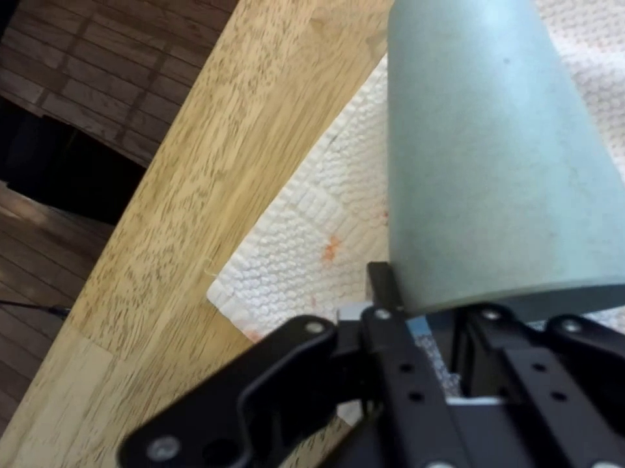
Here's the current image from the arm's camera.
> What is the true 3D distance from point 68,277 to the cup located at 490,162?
136.7 centimeters
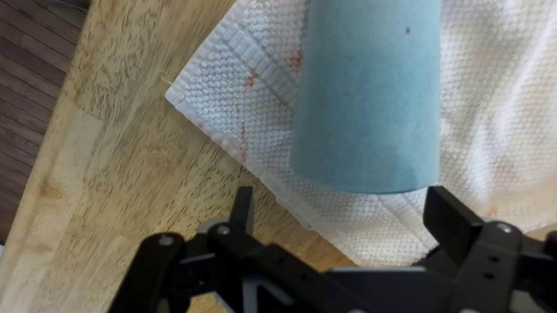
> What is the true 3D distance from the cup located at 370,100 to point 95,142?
21.1 centimeters
